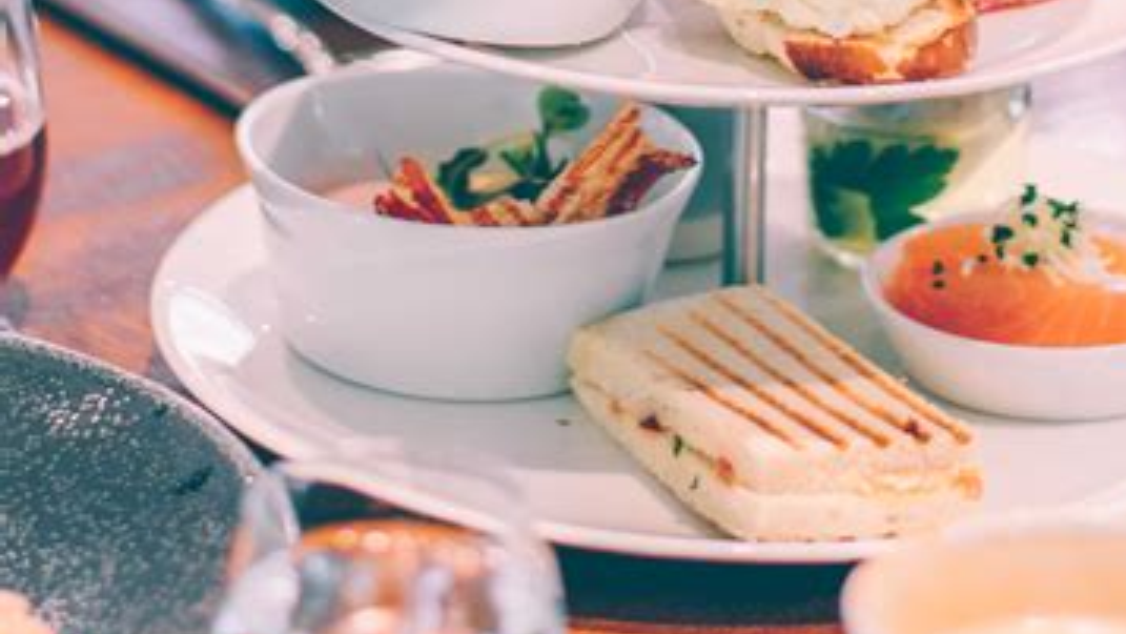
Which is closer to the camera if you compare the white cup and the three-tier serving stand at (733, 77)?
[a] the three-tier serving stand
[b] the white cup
[b]
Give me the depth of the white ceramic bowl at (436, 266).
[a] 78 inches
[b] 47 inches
[b]
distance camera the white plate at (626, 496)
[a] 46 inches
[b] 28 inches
[a]
